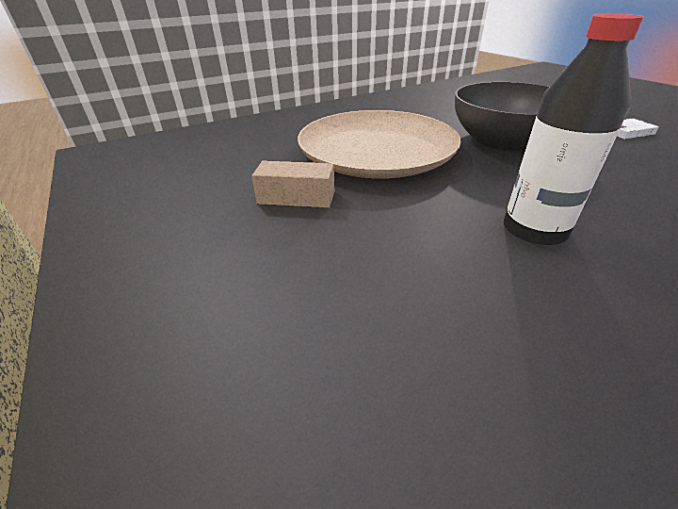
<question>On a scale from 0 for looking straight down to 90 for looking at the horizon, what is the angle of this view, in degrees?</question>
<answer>51 deg.</answer>
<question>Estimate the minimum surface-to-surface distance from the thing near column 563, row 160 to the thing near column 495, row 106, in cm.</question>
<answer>12.5 centimetres.</answer>
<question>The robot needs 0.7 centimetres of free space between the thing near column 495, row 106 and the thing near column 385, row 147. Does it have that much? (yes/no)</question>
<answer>Yes.</answer>
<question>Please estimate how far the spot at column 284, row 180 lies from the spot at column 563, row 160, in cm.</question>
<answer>25.8 centimetres.</answer>
